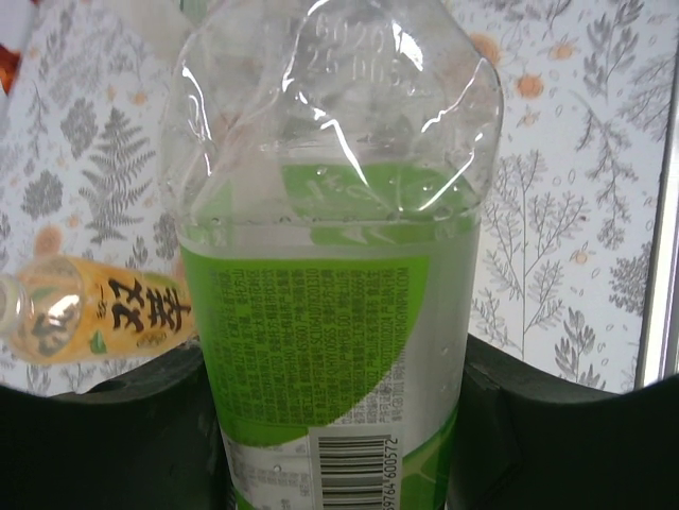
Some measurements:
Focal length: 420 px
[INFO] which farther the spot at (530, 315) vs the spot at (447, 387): the spot at (530, 315)
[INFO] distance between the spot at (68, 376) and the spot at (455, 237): 49 cm
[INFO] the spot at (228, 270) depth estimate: 6 cm
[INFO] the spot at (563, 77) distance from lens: 33 cm
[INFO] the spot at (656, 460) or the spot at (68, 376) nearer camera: the spot at (656, 460)
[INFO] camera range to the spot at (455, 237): 6 cm
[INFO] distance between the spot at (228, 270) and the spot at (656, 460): 6 cm
